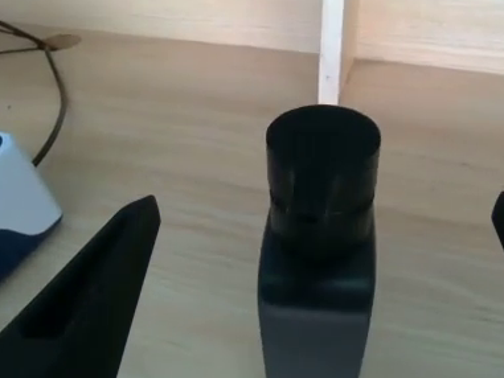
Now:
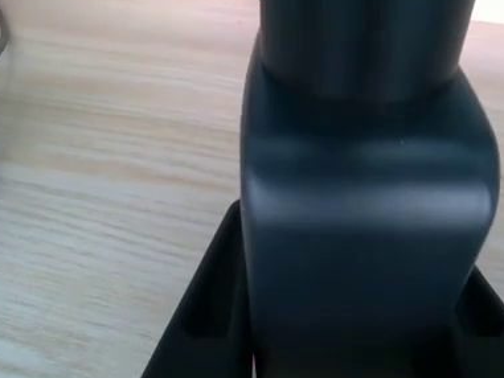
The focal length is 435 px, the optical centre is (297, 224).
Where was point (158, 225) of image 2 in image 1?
[183, 264]
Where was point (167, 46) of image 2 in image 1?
[191, 107]
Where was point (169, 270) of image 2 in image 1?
[191, 298]
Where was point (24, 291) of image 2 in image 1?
hidden
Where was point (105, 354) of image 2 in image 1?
[149, 357]
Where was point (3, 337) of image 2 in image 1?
hidden
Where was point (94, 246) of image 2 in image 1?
hidden
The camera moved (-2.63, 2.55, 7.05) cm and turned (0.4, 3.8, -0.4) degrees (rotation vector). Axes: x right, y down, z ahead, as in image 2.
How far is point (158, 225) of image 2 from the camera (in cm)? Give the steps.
In image 1: (183, 264)
Lens distortion: small
Without the rotation = (183, 264) rotated by (-0.4, -3.8, 0.4) degrees = (151, 267)
Shift in y = 267 - 225 = 42 px
Pixels from centre = 267 - 224 = 43 px
Depth = (focal length * move down - pixels from centre * move ahead) / shift = (435 * 2.55 - 43 * 7.05) / 42 = (1109.25 - 303.15) / 42 = 806.1 / 42 = 19.2 cm
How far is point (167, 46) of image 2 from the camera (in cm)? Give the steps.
In image 1: (191, 107)
Lens distortion: small
Without the rotation = (191, 107) rotated by (-0.4, -3.8, 0.4) degrees = (161, 107)
Shift in y = 107 - 46 = 61 px
Pixels from centre = 107 - 224 = -117 px
Depth = (focal length * move down - pixels from centre * move ahead) / shift = (435 * 2.55 - (-117) * 7.05) / 61 = (1109.25 - (-824.85)) / 61 = 1934.1 / 61 = 31.7 cm
